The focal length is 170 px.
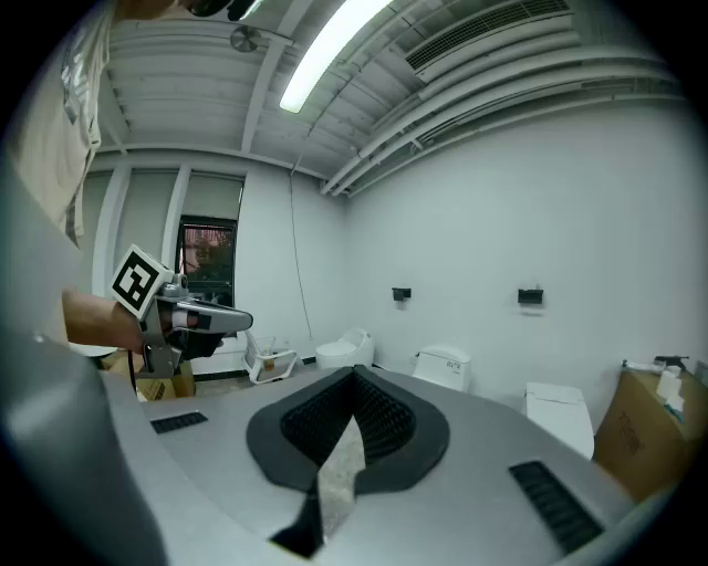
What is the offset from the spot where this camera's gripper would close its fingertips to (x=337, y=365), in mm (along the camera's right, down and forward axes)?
(-165, 764, 1461)

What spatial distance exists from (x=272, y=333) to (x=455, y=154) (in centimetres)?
277.1

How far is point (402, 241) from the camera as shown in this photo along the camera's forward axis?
175.0 cm

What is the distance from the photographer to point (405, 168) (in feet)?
5.479

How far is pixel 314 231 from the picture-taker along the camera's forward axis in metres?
2.260

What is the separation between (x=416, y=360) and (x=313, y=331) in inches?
54.26

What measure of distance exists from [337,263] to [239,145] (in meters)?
2.047

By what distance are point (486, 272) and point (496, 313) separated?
323mm

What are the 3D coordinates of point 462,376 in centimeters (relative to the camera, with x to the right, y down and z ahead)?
(72.2, 62.4, 92.5)

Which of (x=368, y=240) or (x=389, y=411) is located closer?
(x=389, y=411)

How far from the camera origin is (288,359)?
130.2 cm

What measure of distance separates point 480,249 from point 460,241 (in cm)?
18.4

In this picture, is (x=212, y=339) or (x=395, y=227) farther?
(x=395, y=227)

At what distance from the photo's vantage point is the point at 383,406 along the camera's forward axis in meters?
0.073

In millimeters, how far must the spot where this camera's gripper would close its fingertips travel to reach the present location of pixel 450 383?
1277

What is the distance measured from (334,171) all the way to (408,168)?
115.3cm

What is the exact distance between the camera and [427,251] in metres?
1.517

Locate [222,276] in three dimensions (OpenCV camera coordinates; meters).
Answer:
(-1.614, -0.081, 1.733)

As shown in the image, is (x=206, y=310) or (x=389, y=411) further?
(x=206, y=310)

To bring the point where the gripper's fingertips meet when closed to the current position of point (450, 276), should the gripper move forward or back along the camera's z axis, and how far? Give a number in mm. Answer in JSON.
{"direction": "forward", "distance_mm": 1235}

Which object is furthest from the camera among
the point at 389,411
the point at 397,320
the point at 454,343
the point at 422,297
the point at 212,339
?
the point at 397,320

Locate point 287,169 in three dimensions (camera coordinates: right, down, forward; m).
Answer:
(-0.960, -1.608, 1.998)

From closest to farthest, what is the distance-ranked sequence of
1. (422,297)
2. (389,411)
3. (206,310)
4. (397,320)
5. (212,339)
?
(389,411)
(206,310)
(212,339)
(422,297)
(397,320)

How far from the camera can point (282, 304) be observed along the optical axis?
1.986 metres

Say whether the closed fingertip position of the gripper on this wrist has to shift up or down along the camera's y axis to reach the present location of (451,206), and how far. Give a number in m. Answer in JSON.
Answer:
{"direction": "up", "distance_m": 0.748}

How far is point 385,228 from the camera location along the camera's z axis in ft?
6.346

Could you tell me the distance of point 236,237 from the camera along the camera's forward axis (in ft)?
5.577
